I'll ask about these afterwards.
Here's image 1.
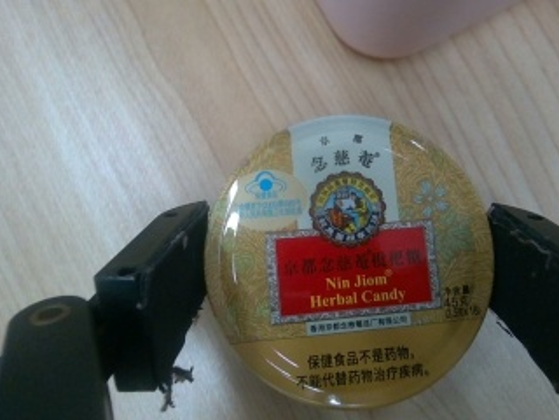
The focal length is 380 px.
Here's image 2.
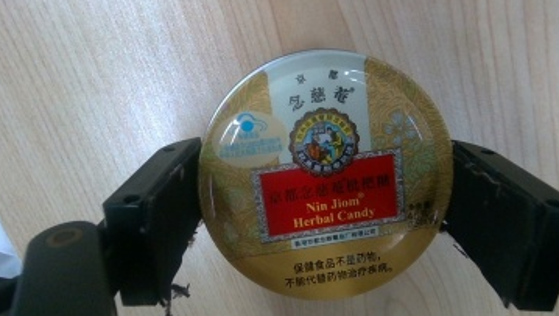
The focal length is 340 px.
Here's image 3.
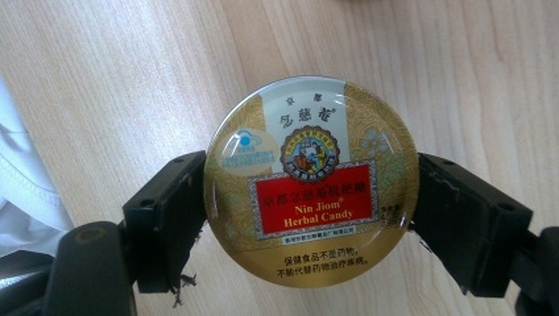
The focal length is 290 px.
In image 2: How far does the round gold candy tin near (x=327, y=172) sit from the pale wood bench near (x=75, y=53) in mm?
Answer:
94
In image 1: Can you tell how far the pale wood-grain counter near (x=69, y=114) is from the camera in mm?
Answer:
120
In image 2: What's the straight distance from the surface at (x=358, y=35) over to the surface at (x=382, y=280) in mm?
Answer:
79
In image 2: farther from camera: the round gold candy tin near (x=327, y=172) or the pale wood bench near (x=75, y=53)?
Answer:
pale wood bench
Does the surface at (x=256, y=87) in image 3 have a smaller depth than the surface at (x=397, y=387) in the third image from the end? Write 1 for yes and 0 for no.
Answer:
0
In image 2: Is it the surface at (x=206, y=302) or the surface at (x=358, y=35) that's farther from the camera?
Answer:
surface at (x=206, y=302)
